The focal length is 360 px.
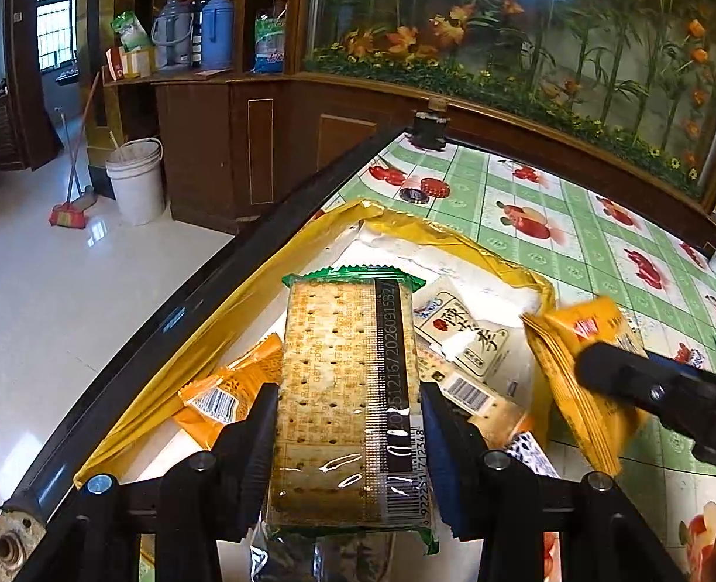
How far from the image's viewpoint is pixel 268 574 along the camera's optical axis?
106 mm

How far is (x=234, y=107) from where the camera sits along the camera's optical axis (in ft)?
3.959

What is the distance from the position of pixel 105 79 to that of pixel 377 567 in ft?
6.758

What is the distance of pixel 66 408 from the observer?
2.751 feet

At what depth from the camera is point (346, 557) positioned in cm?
11.7

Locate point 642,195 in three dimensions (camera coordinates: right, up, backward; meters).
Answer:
(1.079, 0.364, -1.015)

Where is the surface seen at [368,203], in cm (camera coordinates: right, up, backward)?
(0.9, 7.4, -29.9)

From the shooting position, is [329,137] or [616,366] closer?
[616,366]

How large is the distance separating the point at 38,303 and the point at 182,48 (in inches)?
50.09

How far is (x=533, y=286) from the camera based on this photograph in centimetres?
27.1

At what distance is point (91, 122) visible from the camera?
1.491 metres

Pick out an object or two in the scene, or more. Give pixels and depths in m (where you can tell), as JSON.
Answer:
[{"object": "yellow-taped white box", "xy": [443, 260], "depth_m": 0.300}, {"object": "clear cracker pack", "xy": [346, 400]}]

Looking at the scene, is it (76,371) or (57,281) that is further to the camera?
(57,281)

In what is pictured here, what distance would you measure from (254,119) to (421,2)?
2.576 feet

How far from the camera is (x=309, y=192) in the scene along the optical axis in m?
0.385

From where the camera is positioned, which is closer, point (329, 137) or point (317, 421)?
point (317, 421)

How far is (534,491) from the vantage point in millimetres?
62

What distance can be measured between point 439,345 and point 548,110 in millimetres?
1275
